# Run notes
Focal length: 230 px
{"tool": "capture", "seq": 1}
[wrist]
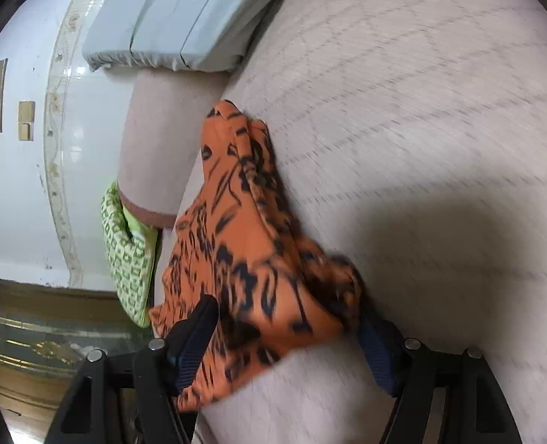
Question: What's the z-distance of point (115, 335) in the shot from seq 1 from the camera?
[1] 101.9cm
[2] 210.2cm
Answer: 1

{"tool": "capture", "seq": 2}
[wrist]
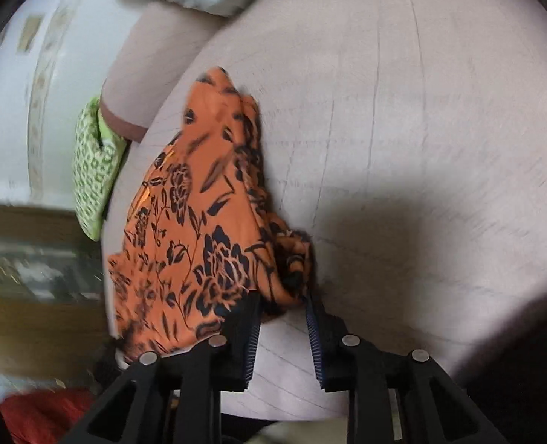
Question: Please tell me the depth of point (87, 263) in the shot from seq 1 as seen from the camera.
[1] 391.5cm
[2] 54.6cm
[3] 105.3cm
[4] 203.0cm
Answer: 3

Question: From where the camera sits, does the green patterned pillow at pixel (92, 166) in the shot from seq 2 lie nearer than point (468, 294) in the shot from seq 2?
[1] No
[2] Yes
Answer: 1

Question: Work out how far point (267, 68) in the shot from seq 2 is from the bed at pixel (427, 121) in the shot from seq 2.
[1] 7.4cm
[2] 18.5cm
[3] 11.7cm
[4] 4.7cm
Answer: 2

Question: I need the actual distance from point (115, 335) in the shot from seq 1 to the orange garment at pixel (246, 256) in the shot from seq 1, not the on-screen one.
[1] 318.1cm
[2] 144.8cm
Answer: 2

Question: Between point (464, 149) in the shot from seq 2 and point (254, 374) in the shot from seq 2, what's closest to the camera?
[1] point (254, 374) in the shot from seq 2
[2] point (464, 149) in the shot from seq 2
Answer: 2

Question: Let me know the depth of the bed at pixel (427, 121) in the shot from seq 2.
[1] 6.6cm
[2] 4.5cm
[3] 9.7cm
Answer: 3

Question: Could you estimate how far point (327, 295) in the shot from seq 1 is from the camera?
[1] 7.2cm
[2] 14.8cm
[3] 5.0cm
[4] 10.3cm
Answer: 4

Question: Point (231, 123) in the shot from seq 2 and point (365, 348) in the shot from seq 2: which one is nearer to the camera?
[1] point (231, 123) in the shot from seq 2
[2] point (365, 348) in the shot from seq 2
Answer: 2

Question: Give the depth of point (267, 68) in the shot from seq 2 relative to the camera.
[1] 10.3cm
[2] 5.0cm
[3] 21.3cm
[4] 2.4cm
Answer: 3

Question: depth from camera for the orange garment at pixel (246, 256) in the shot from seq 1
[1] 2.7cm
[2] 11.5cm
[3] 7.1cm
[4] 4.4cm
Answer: 2

